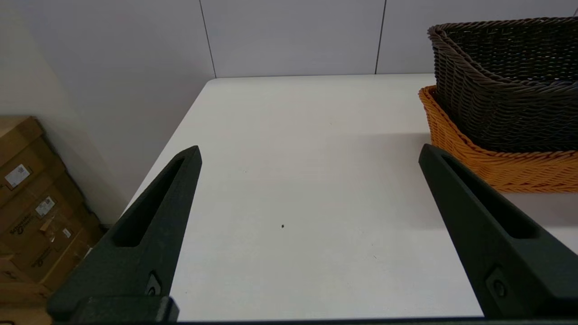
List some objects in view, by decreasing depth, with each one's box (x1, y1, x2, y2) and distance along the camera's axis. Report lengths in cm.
- brown cardboard box: [41, 229, 93, 291], 118.5 cm
- brown cardboard box: [0, 283, 51, 304], 108.9 cm
- brown cardboard box: [0, 217, 82, 283], 103.7 cm
- brown cardboard box: [0, 172, 83, 255], 93.7 cm
- brown cardboard box: [0, 159, 65, 218], 93.2 cm
- brown cardboard box: [0, 138, 56, 206], 91.8 cm
- brown cardboard box: [0, 116, 43, 166], 90.7 cm
- orange wicker basket: [419, 86, 578, 193], 33.2 cm
- dark brown wicker basket: [428, 18, 578, 152], 27.9 cm

